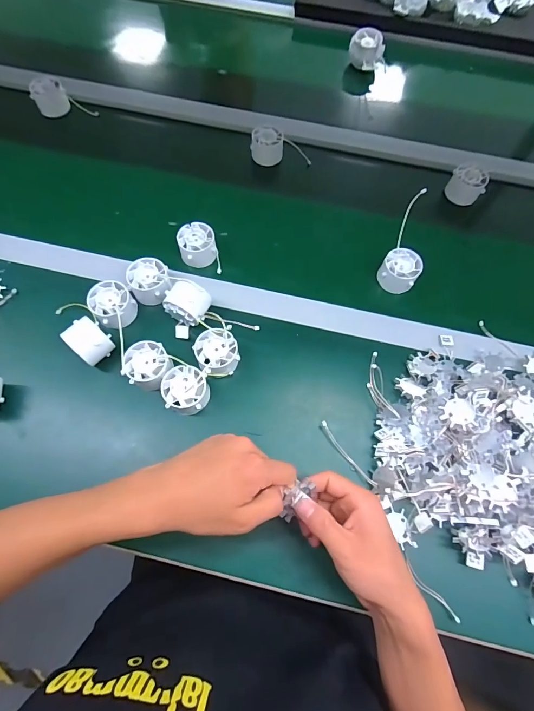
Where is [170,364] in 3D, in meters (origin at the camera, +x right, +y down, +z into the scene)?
(-0.111, 0.011, 0.417)

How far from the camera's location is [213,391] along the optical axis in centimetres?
44.0

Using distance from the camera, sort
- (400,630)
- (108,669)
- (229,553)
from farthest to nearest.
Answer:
(229,553), (400,630), (108,669)

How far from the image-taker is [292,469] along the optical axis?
12.73 inches

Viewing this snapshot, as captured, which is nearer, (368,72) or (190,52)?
(368,72)

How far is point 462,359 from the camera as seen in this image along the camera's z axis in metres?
0.449

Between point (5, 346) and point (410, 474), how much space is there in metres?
0.503

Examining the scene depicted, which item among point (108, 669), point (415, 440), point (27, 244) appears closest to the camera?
point (108, 669)

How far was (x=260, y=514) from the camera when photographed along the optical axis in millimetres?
289

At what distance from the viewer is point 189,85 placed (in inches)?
51.03

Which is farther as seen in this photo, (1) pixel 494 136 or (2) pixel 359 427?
(1) pixel 494 136

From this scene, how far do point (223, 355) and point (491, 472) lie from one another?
1.009 ft

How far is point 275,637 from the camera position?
305mm

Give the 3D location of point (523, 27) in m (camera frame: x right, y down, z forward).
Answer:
(0.494, -0.630, 0.697)

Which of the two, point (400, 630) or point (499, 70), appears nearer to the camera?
point (400, 630)

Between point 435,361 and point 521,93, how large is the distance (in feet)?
2.287

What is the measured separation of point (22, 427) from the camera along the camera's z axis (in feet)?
1.391

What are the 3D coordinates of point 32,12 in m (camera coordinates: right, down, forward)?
(-0.762, -1.118, 1.180)

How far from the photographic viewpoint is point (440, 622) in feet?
1.182

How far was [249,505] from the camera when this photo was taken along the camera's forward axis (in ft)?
0.943

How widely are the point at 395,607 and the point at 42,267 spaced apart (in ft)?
1.834

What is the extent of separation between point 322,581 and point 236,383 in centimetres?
22.7

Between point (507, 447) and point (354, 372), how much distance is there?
6.95 inches
